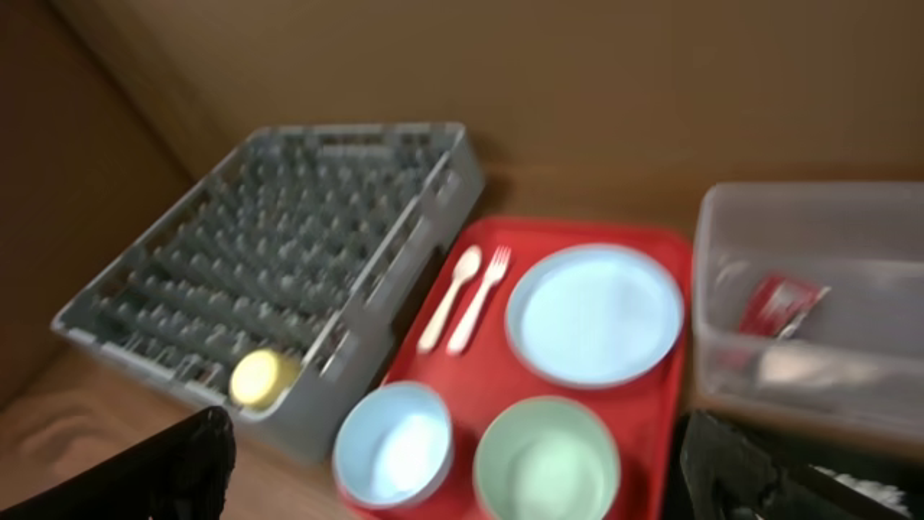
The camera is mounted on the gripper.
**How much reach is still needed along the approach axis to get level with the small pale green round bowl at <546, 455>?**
Roughly 24.2 centimetres

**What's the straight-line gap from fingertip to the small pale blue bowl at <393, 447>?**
Roughly 43.0 centimetres

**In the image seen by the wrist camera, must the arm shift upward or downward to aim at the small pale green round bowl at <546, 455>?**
Down

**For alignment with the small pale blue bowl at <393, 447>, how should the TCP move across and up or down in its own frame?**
Left 6.9 centimetres and down 31.0 centimetres

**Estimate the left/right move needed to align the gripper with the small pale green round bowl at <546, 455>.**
Right 7.9 centimetres

